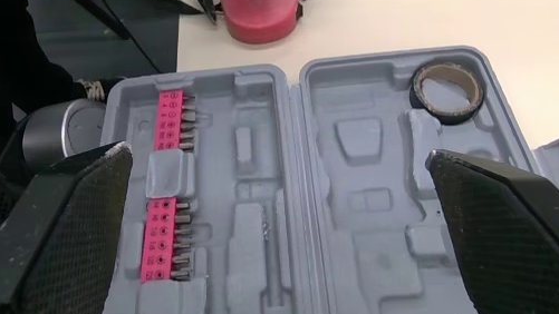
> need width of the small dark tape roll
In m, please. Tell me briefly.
Roughly 0.042m.
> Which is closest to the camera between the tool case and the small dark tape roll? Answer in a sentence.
The tool case is nearer.
